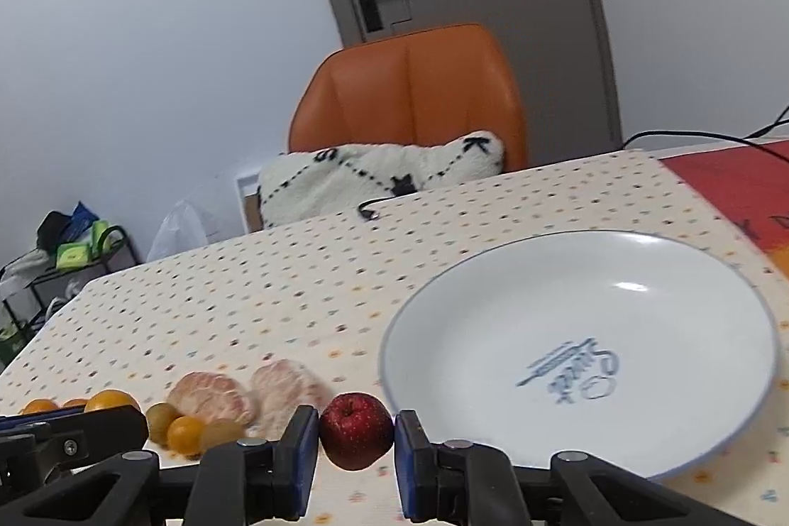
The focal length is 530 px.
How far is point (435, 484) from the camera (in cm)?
9.5
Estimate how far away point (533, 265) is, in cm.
32.4
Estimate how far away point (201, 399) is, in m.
0.317
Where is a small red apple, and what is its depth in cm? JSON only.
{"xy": [356, 429], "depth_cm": 13.1}
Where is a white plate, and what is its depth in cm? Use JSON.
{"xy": [700, 279], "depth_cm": 25.6}
